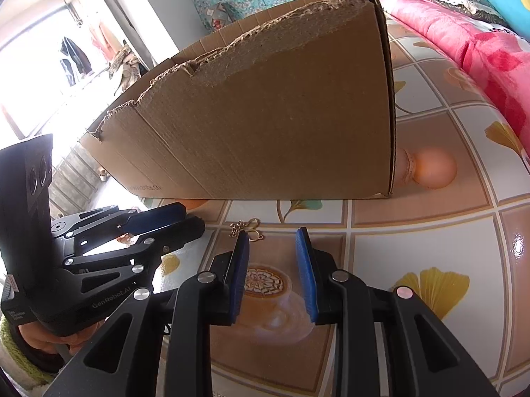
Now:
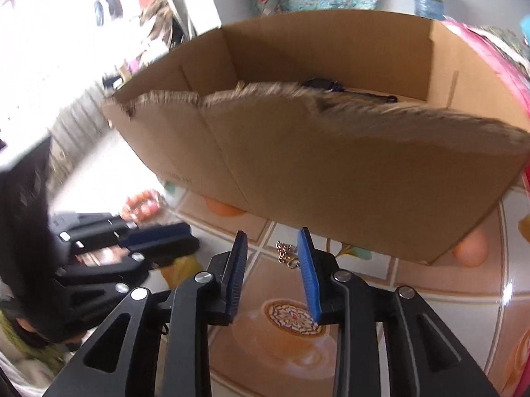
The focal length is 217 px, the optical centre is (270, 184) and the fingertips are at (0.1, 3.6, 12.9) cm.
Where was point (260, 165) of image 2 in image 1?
[188, 140]
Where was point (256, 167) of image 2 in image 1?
[188, 143]
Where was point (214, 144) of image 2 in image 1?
[156, 136]
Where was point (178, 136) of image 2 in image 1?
[134, 140]
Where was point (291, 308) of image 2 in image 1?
[251, 271]
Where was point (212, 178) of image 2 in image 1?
[169, 173]
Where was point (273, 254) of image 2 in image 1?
[229, 227]
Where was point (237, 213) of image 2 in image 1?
[201, 203]
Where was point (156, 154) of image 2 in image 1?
[129, 170]
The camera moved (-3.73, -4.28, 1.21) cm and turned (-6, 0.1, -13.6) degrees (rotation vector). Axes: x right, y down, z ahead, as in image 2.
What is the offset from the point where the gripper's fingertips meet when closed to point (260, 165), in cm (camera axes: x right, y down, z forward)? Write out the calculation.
In image 1: (188, 140)
Lens distortion: small
With the camera's turn undone = (188, 140) rotated by (6, -0.1, 13.6) degrees = (201, 97)
Disparity in y = 97 − 165 = -68 px
Pixels from centre = 97 − 184 = -87 px
Depth = (focal length × move down − pixels from centre × move ahead) / disparity = (217 × (-4.28) − (-87) × 1.21) / (-68) = (-928.76 − (-105.27)) / (-68) = -823.49 / (-68) = 12.1 cm
Right of the camera = (x − centre x) × depth / focal length = (260 − 270) × 12.1 / 217 = -0.6 cm
Down from the camera = (y − centre y) × depth / focal length = (165 − 184) × 12.1 / 217 = -1.1 cm
From the fingertips = (right, down, depth) − fingertips = (-0.6, -1.1, 12.1) − (0.1, 3.6, 12.9) = (-0.7, -4.7, -0.8) cm
Between the fingers? no
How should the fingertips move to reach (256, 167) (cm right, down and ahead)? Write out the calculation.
In image 1: (188, 143)
Lens distortion: small
With the camera's turn undone = (188, 143) rotated by (6, -0.1, 13.6) degrees = (200, 100)
Disparity in y = 100 − 167 = -67 px
Pixels from centre = 100 − 184 = -84 px
Depth = (focal length × move down − pixels from centre × move ahead) / disparity = (217 × (-4.28) − (-84) × 1.21) / (-67) = (-928.76 − (-101.64)) / (-67) = -827.12 / (-67) = 12.3 cm
Right of the camera = (x − centre x) × depth / focal length = (256 − 270) × 12.3 / 217 = -0.8 cm
Down from the camera = (y − centre y) × depth / focal length = (167 − 184) × 12.3 / 217 = -1.0 cm
From the fingertips = (right, down, depth) − fingertips = (-0.8, -1.0, 12.3) − (0.1, 3.6, 12.9) = (-0.9, -4.6, -0.6) cm
Between the fingers? no
